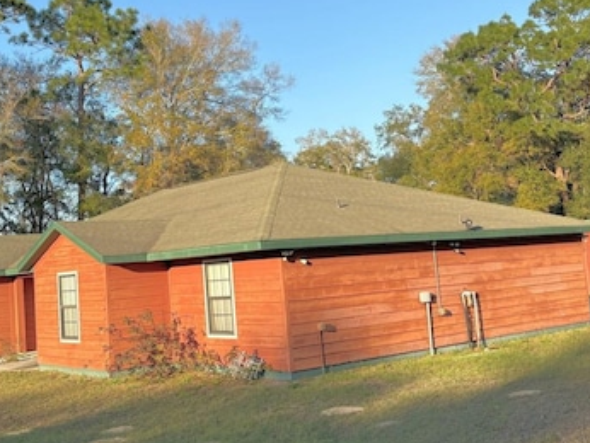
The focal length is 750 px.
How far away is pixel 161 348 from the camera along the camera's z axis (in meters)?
13.7

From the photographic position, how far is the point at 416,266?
1399 cm

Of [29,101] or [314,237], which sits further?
[29,101]

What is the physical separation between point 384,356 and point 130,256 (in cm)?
484

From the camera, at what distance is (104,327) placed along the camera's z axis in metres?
13.6

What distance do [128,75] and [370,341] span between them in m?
22.4

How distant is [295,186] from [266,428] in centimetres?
725

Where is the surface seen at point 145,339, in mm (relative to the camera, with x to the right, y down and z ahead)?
(-2752, 2183, 13733)

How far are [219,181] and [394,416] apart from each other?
10242 mm

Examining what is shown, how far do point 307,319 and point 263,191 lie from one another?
11.6ft

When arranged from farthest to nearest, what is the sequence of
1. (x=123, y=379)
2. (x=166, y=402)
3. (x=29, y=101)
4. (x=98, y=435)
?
(x=29, y=101) → (x=123, y=379) → (x=166, y=402) → (x=98, y=435)

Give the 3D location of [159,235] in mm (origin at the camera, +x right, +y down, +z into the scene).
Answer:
(-2695, 291, 14747)

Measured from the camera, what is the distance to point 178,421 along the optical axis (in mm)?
9332

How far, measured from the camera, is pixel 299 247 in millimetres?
11971

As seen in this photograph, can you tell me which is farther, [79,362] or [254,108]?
[254,108]

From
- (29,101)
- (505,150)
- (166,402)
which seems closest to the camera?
(166,402)

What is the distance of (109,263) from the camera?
13.5 metres

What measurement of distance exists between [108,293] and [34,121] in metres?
20.1

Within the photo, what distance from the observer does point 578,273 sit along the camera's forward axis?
17.3m

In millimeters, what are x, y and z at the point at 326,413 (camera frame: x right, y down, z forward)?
(358, 2288, 9227)

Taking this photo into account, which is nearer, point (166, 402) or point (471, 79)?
point (166, 402)

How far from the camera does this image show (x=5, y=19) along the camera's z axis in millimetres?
31726

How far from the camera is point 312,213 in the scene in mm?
13466
